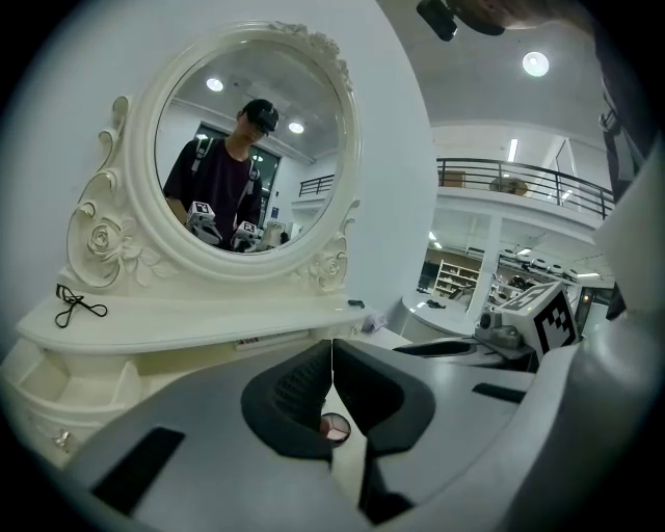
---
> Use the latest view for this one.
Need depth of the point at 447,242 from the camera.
I'd estimate 3.776 m.
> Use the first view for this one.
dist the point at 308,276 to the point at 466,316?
Close to 1.304 m.
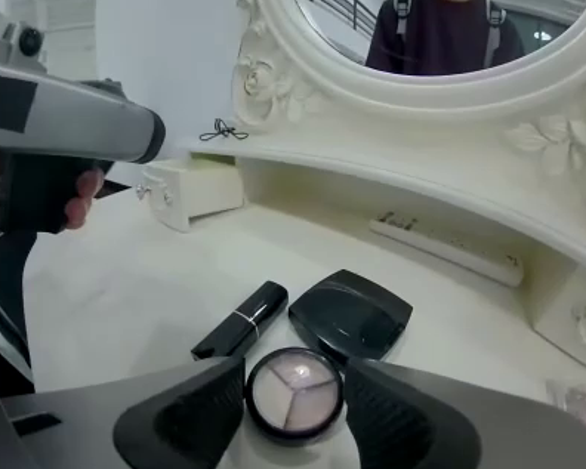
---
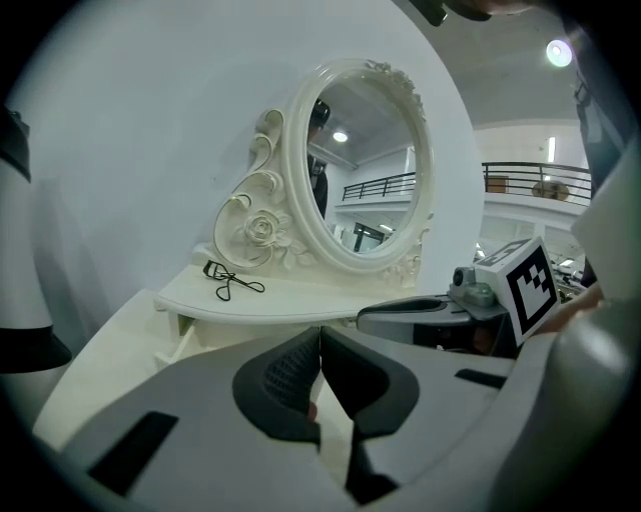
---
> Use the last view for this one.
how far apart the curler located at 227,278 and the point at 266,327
Roughly 0.099 m.
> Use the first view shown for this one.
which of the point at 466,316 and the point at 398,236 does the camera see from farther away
The point at 466,316.
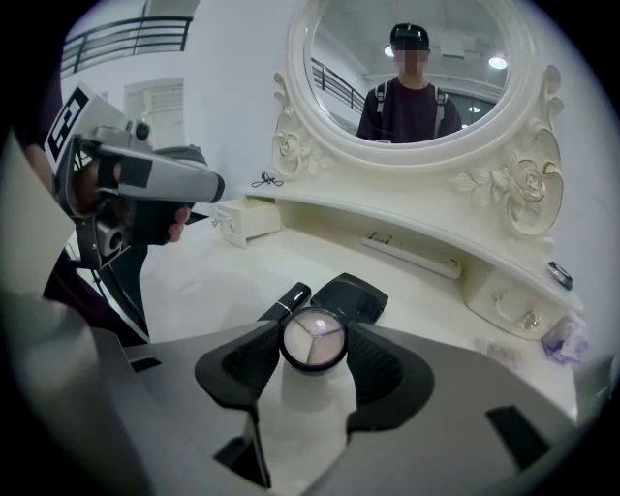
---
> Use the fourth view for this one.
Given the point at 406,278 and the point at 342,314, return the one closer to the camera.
Closer: the point at 342,314
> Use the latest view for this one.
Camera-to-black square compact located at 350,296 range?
0.151 m, roughly.
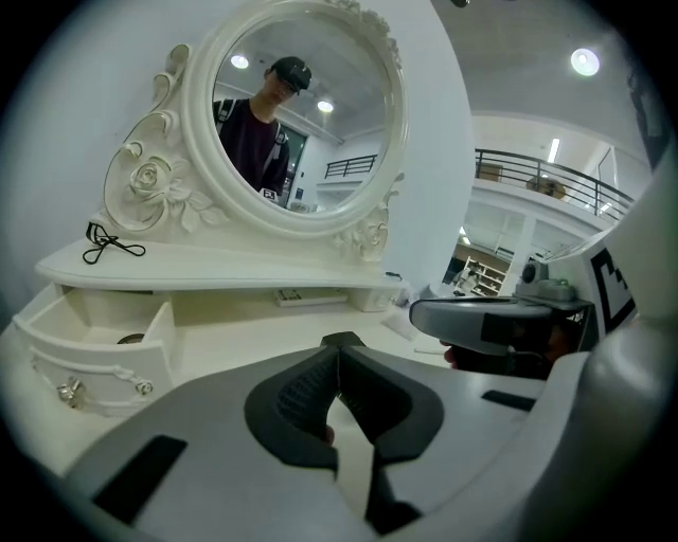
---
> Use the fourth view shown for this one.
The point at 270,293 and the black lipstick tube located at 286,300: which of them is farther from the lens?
The more distant is the point at 270,293.
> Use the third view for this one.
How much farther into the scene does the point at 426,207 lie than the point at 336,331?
Roughly 0.382 m farther from the camera.
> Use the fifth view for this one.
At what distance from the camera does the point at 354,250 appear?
0.457 m.
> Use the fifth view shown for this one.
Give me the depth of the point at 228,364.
The depth is 0.155 m.
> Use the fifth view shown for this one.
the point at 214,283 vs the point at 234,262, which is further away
the point at 234,262
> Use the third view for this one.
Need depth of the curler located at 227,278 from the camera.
The curler located at 227,278 sits about 0.219 m away.
